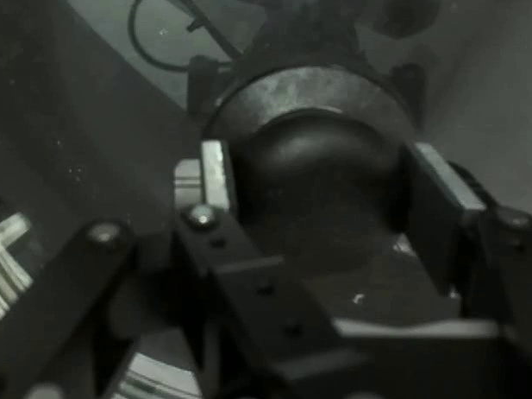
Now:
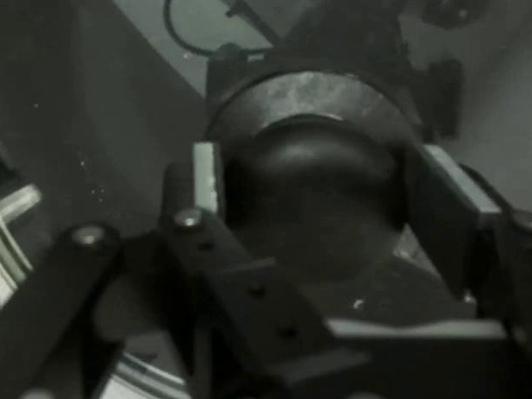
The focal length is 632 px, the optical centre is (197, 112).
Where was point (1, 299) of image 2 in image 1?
[0, 309]
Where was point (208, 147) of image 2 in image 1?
moved
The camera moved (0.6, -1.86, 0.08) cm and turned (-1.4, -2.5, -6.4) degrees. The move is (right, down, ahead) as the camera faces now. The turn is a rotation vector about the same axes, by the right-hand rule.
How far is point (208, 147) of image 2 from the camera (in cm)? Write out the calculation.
Same point in image 1: it moved, so can't triangulate
Depth ~ 16.1 cm
